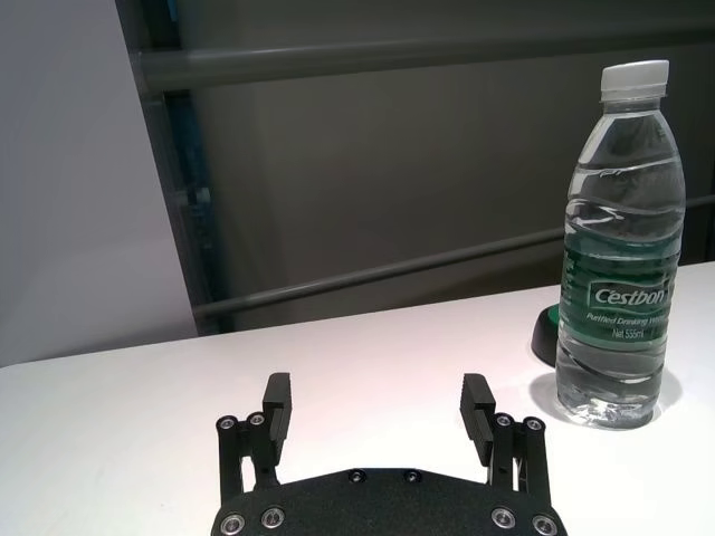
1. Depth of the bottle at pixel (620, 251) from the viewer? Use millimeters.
255 millimeters.
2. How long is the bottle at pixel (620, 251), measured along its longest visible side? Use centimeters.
Roughly 22.7 centimeters at its longest.
